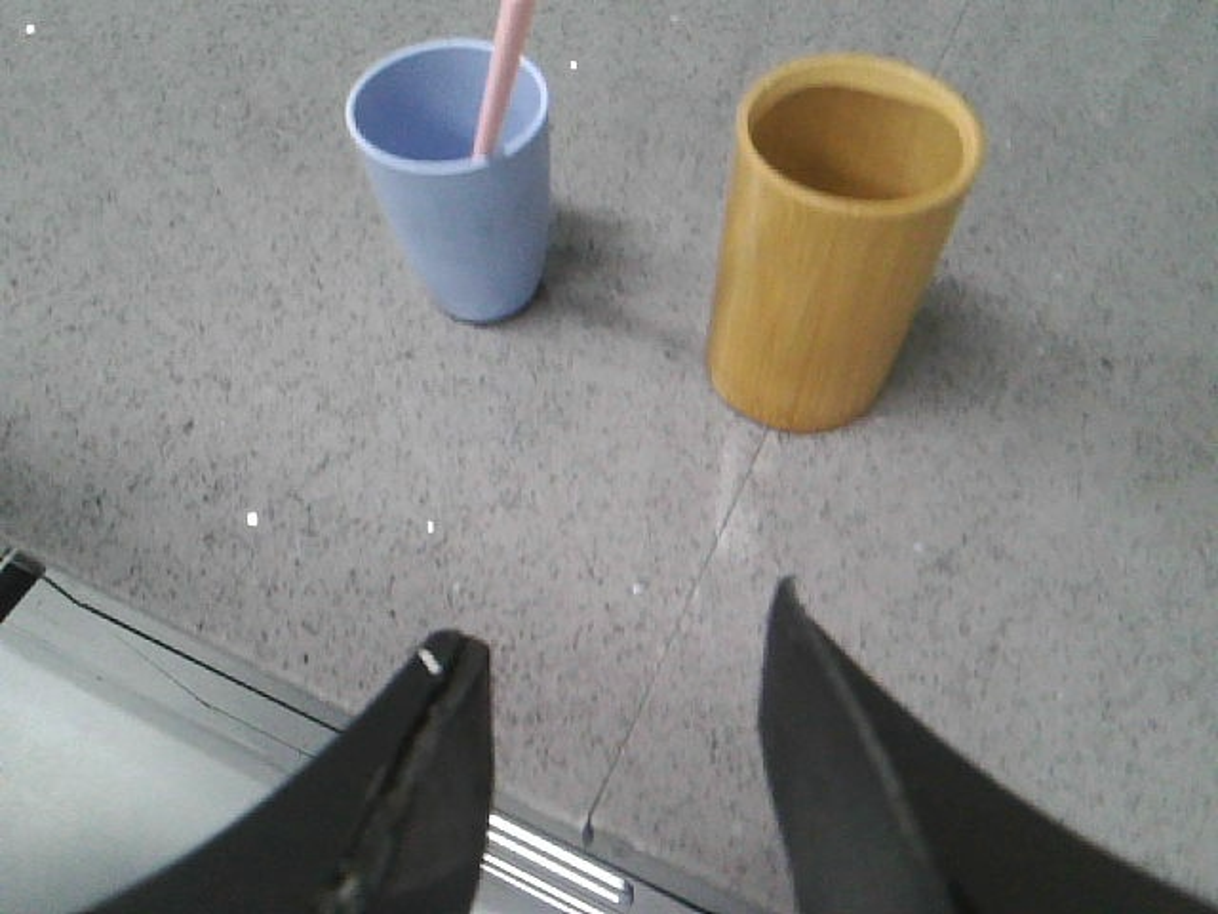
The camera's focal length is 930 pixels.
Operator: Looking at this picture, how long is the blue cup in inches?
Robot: About 4.6 inches
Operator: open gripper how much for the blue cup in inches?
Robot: About 2.7 inches
